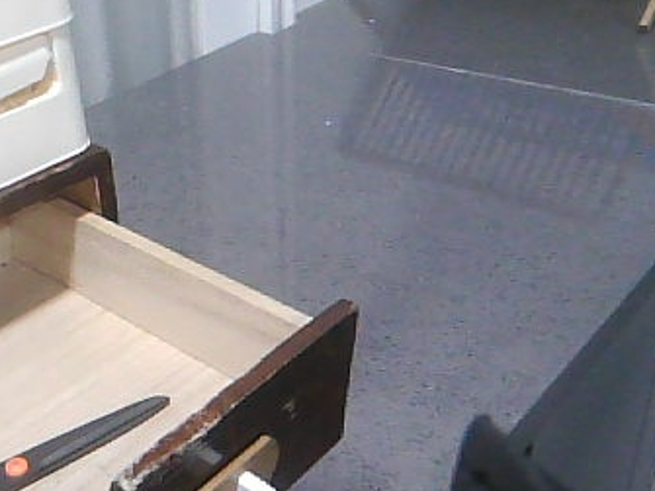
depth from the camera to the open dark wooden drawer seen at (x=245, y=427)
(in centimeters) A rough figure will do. approximately 36 cm
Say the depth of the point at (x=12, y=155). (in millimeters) approximately 443 mm
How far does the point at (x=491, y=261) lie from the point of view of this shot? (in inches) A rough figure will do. approximately 31 in
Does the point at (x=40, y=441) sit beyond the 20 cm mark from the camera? yes
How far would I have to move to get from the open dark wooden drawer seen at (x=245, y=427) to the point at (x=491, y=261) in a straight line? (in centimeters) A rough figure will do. approximately 45 cm
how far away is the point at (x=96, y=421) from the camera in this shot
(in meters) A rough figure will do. approximately 0.43 m
